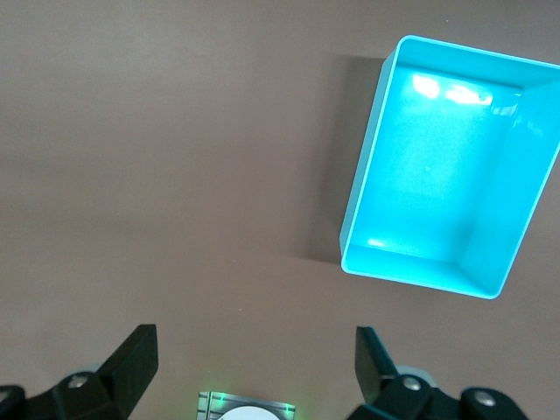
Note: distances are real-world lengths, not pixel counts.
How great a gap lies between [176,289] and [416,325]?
17.75 inches

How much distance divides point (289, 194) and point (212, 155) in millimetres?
142

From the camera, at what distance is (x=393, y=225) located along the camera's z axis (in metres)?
0.579

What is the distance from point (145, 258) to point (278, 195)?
0.266 metres

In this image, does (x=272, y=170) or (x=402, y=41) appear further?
(x=272, y=170)

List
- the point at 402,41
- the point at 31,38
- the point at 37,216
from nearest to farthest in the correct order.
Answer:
the point at 402,41, the point at 31,38, the point at 37,216

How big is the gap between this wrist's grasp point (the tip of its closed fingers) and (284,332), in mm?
503

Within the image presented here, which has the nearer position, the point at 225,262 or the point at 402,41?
the point at 402,41

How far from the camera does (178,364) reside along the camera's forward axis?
66.2cm

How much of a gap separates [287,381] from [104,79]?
63.1cm

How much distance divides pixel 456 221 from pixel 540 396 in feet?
1.356

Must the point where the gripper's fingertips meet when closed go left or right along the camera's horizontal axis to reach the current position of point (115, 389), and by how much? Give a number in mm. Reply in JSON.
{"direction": "left", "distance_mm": 45}

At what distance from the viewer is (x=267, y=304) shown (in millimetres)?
623

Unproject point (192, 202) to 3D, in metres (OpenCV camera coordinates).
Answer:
(-0.152, -0.015, 0.577)

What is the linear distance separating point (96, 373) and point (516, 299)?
0.704 m

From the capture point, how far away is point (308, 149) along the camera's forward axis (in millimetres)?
549

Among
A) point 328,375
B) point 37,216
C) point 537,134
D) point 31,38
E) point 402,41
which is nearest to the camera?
point 402,41

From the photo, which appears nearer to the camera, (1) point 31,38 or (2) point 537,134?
(2) point 537,134

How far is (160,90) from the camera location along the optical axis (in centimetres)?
53.1

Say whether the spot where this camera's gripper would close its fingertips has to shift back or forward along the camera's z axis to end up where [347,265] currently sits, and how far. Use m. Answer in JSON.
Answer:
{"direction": "forward", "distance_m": 0.326}

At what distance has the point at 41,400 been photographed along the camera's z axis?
10.4cm

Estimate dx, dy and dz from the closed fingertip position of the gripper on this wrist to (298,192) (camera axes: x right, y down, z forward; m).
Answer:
(0.039, -0.091, 0.405)

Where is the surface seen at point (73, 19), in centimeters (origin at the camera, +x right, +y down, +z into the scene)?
(-31.5, -29.0, 50.8)

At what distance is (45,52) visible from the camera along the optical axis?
521 millimetres

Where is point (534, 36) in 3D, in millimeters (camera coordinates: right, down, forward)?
(375, -261, 500)

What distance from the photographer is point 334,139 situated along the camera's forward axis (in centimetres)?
54.5

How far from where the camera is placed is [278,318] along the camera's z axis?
0.630m
